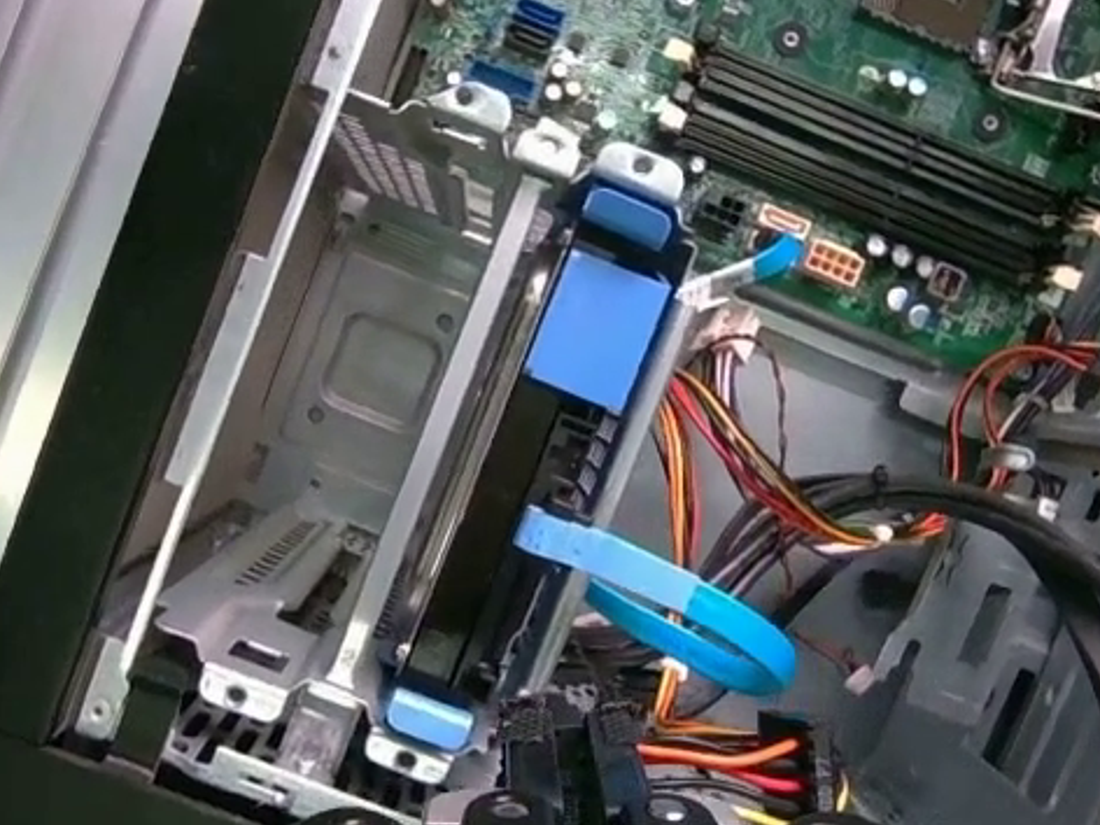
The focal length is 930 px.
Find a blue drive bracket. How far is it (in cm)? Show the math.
Pixel: (632, 586)
Edges: (519, 529), (790, 674)
Span in pixels = √((790 − 519)² + (674 − 529)²) = 307 px
Physical span ≈ 6.2 cm
Distance = focal length × physical span ÷ span in pixels = 930 × 6.2 ÷ 307 = 18.8 cm
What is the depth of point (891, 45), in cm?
31.6
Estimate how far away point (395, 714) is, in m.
0.178
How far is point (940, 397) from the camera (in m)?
0.329
